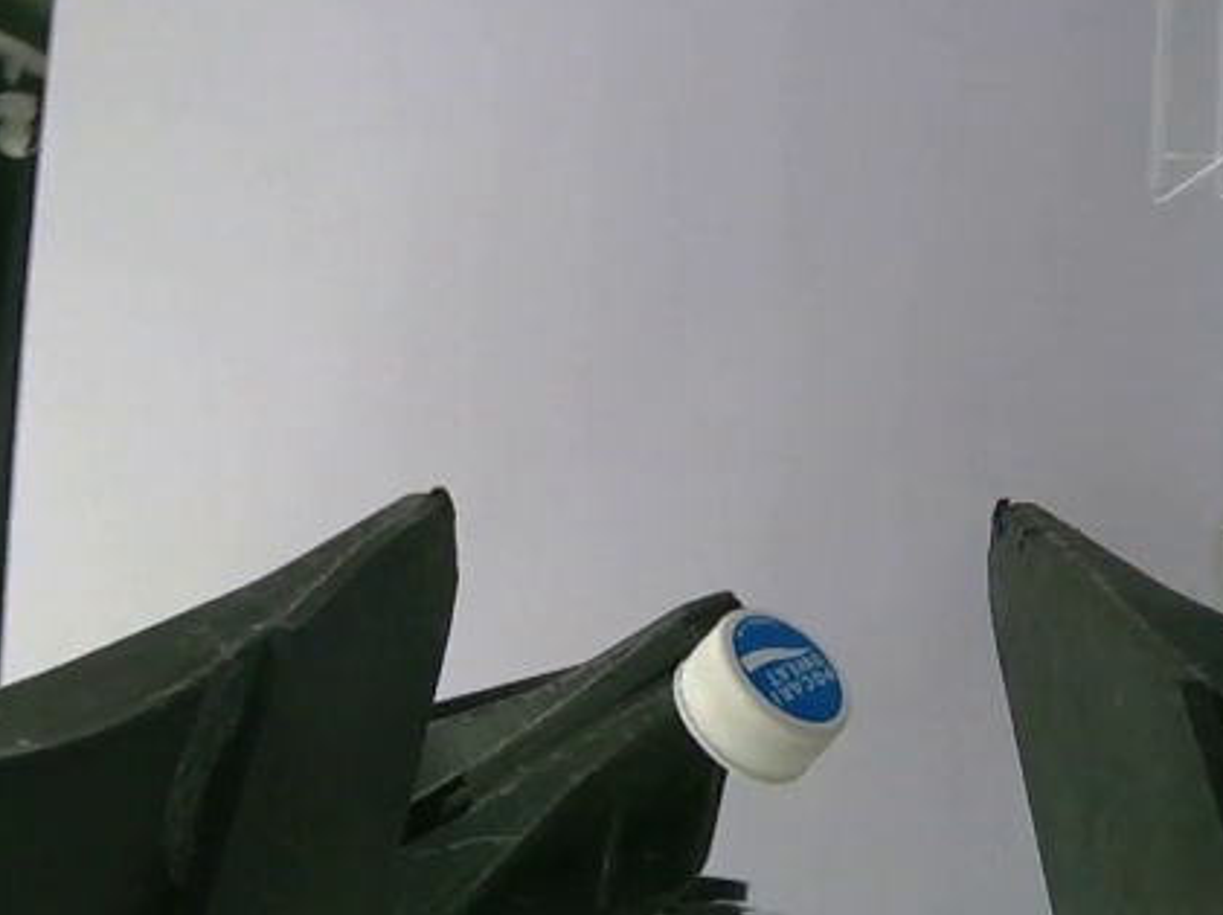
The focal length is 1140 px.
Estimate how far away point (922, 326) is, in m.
0.857
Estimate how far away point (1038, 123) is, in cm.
85.6
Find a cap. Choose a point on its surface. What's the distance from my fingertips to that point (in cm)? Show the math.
Where the fingertips would meet: at (714, 516), depth ≈ 14.9 cm
Cap: at (762, 698), depth ≈ 19.9 cm
Ahead = object depth − fingertip depth = 19.9 − 14.9 = 5.0 cm
Right of the fingertips ≈ 0.7 cm
Down from the fingertips ≈ 3.8 cm
Distance = √(ahead² + right² + down²) = √(5.0² + 0.7² + 3.8²) = 6.3 cm
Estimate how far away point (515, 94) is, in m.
0.871
